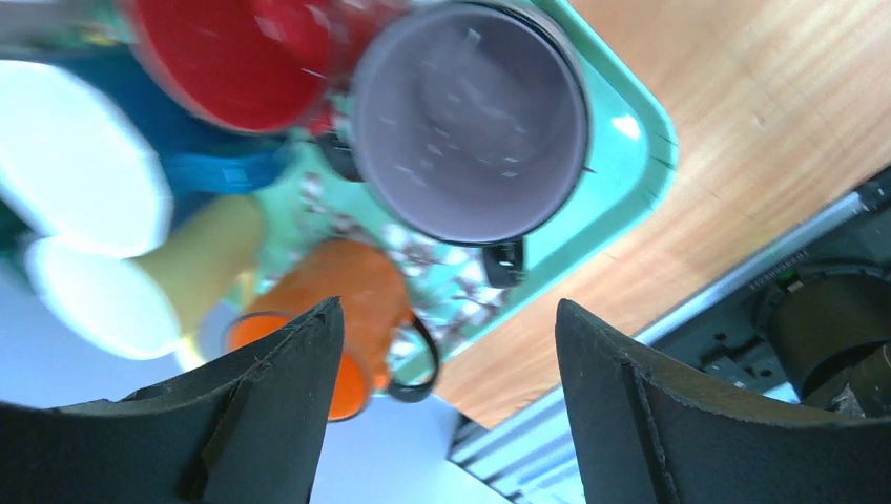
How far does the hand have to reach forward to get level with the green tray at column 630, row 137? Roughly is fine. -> 113 mm.
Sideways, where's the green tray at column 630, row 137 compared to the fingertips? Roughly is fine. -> Right: 92 mm.
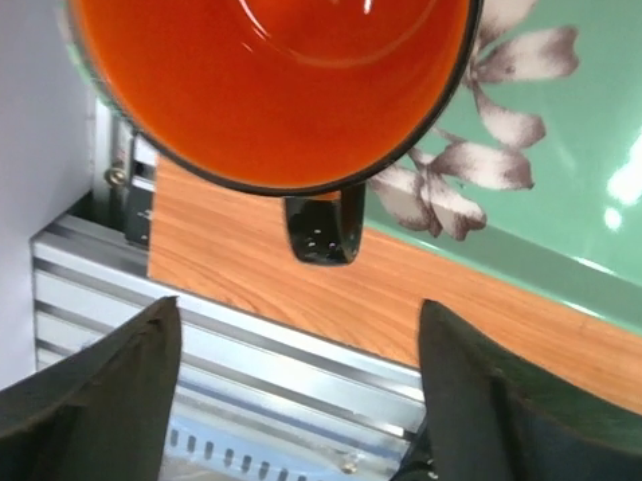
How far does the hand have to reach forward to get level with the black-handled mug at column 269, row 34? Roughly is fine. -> 74 mm.
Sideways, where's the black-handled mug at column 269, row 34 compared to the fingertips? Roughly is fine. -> Left: 9 mm.
